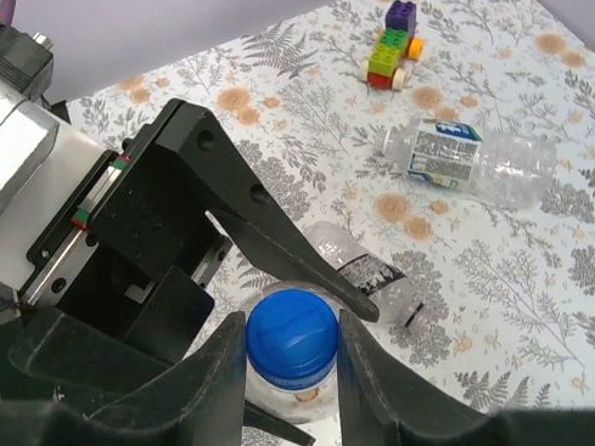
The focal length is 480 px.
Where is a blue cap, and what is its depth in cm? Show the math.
Pixel: (291, 326)
Opposite edges: (292, 289), (292, 389)
Size in pixels = 389 - 289 = 100 px
Real size ≈ 3.1 cm
Distance = focal length · real size / size in pixels = 480 · 3.1 / 100 = 14.9 cm
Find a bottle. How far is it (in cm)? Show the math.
Pixel: (505, 170)
Opposite edges: (378, 144), (552, 179)
Size in pixels = √((552 - 378)² + (179 - 144)²) = 177 px
Real size ≈ 19.1 cm
Distance = focal length · real size / size in pixels = 480 · 19.1 / 177 = 51.8 cm
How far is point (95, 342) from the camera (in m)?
0.160
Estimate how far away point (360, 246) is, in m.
0.538
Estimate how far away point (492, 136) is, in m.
0.524
